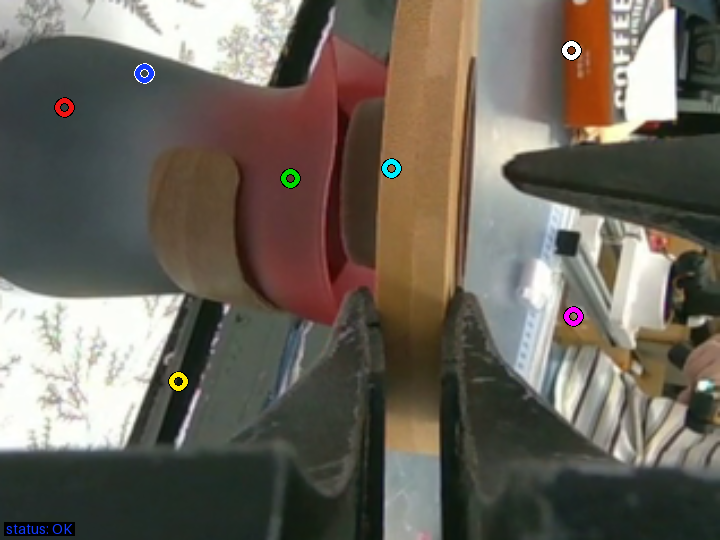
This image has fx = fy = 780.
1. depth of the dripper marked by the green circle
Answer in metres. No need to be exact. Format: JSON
{"answer_m": 0.19}
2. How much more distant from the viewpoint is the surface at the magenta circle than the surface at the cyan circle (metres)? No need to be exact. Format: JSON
{"answer_m": 0.89}
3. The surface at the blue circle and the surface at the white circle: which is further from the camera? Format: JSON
{"answer": "surface at the white circle"}
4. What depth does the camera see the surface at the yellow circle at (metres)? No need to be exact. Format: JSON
{"answer_m": 0.36}
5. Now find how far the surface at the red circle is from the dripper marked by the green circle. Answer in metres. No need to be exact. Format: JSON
{"answer_m": 0.09}
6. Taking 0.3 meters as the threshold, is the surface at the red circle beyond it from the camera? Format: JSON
{"answer": false}
